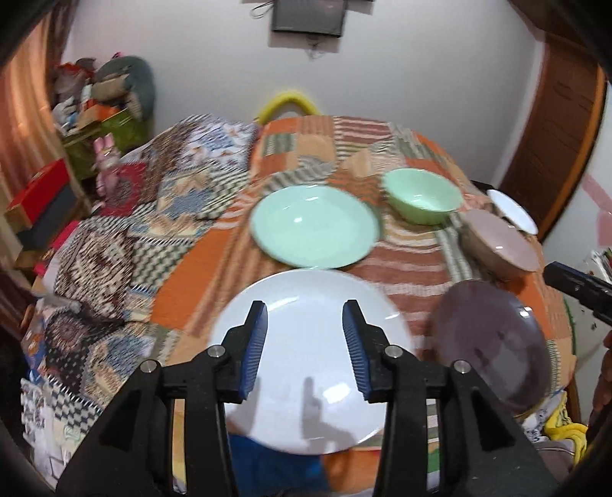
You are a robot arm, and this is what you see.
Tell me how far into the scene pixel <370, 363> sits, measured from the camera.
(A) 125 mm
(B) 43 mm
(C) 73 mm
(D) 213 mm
(C)
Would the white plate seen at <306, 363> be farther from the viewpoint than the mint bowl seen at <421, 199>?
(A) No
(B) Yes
(A)
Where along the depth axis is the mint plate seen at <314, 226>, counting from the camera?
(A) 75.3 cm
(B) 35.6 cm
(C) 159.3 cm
(B)
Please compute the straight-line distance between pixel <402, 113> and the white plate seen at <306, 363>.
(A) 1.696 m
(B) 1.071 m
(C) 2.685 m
(A)
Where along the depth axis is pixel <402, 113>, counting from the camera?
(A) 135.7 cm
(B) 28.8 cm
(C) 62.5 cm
(A)
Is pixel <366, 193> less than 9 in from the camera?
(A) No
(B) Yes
(A)
